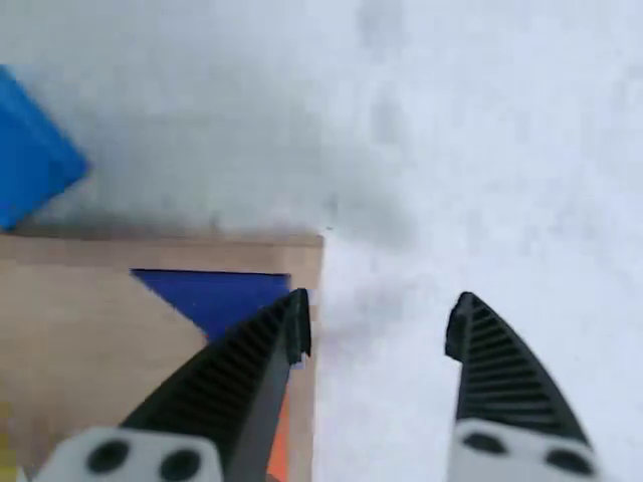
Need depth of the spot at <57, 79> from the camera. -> The camera is separated from the spot at <57, 79> by 119 millimetres.
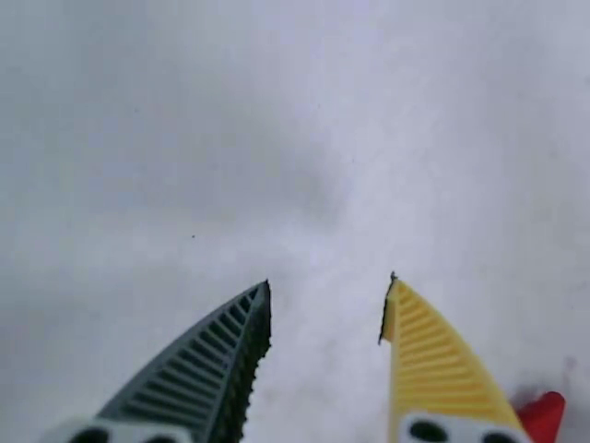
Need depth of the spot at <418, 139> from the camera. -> The camera is separated from the spot at <418, 139> by 154 millimetres.
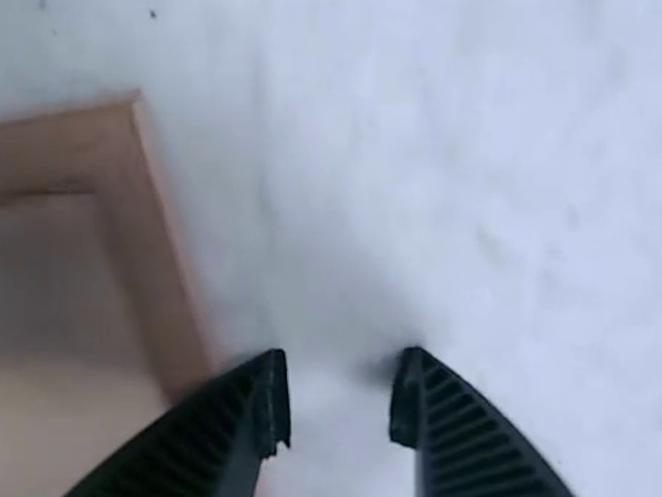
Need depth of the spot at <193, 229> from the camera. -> The camera is separated from the spot at <193, 229> by 113 millimetres.
